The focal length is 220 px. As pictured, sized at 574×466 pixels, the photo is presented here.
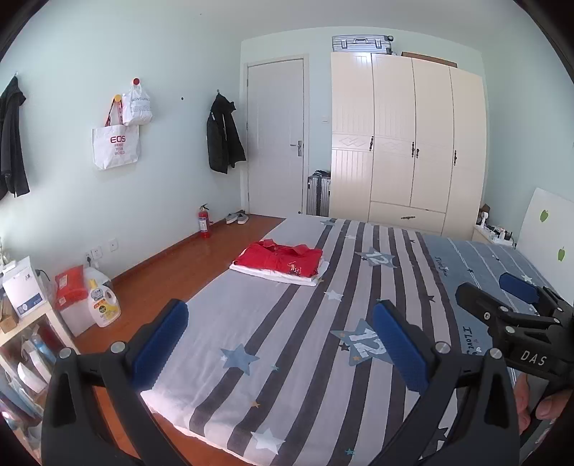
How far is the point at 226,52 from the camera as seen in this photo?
7.586 feet

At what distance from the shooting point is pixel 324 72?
235.9cm

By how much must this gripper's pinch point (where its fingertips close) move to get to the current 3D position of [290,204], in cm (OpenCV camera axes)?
(9.3, -53.9, 315.9)

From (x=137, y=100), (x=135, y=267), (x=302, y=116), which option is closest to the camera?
(x=137, y=100)

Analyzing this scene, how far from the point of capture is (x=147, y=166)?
6.069 ft

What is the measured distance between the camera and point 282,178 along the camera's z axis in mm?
3190

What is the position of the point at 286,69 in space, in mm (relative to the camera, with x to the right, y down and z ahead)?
(28, -2460, 2522)

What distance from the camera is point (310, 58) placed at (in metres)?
2.328

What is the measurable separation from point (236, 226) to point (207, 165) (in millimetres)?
992

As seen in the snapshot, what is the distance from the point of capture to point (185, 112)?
2.093 meters

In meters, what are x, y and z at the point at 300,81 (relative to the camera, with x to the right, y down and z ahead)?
(0.219, -2.210, 2.535)

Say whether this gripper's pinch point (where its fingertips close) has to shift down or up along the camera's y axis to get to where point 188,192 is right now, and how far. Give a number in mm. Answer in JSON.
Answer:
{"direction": "up", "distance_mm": 585}

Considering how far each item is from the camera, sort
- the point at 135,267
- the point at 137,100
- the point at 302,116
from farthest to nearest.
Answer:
the point at 302,116 → the point at 135,267 → the point at 137,100

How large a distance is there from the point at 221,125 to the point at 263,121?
2.348 feet

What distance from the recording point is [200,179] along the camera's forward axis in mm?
2586

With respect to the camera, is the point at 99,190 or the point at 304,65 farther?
the point at 304,65

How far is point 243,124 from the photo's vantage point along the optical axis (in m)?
3.077

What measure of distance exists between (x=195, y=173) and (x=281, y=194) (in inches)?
51.95

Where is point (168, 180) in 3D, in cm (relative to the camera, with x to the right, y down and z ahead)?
(-127.9, -63.5, 213.8)

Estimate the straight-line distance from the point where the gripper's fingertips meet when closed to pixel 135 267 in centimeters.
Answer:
236.4

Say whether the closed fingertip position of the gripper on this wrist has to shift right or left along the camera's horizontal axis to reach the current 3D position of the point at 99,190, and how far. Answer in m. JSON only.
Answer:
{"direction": "left", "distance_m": 1.629}

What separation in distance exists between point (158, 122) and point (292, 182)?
201.0cm

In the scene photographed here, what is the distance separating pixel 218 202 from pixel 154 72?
196.2cm

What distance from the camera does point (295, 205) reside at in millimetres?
3263

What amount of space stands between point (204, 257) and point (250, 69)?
9.550 feet

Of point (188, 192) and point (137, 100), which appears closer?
point (137, 100)

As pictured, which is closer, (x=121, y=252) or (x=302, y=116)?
(x=121, y=252)
